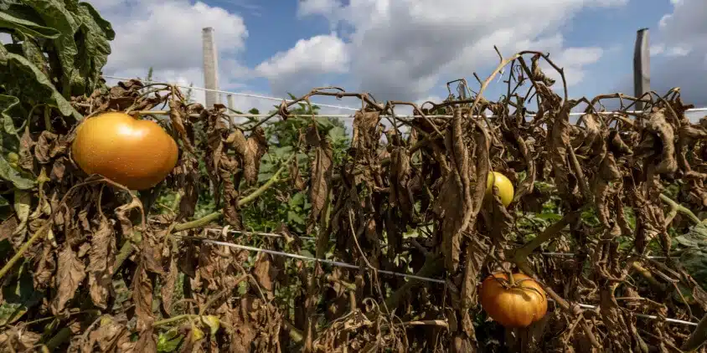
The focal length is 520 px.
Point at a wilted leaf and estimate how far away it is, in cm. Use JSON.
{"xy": [320, 180], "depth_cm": 52.4}
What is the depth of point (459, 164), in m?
0.46
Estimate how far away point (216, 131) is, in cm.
52.8
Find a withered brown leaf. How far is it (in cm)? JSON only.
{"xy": [101, 263], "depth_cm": 49.4}
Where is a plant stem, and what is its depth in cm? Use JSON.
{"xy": [239, 202], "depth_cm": 59.8}
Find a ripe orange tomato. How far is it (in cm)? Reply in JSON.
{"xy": [125, 150], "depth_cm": 47.8}
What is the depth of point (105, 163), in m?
0.48
